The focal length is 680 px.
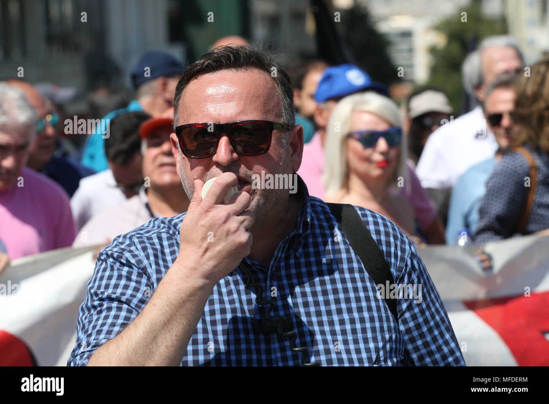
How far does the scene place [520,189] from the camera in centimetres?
366

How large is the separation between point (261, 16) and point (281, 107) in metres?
52.8

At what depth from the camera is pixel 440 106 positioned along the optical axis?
691 centimetres

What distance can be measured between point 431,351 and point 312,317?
0.41 m

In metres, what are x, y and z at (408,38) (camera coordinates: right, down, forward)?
(15.27, -18.59, 77.31)

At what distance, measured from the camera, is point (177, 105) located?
212 cm

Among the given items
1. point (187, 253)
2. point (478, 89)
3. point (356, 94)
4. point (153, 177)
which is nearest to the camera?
point (187, 253)

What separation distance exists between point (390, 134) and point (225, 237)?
243cm

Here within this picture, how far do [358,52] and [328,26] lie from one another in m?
31.7

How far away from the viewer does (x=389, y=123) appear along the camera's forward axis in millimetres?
4027

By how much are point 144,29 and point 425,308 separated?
22.4 metres

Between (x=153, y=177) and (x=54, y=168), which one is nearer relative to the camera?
(x=153, y=177)

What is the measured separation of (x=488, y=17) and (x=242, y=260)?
38.3 meters

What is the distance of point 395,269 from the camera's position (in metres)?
2.07

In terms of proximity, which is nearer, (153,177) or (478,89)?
(153,177)

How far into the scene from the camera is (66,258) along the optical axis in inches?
141

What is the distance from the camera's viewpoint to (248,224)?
1.81m

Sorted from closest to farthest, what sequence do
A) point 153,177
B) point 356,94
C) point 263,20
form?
1. point 153,177
2. point 356,94
3. point 263,20

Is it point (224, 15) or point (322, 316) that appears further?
point (224, 15)

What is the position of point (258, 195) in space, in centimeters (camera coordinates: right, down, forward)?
(-5, -2, 196)

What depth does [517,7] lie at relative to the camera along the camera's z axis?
4212 centimetres

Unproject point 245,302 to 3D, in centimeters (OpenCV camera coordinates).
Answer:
(-8, 29, 196)

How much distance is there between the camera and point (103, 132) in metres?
5.33
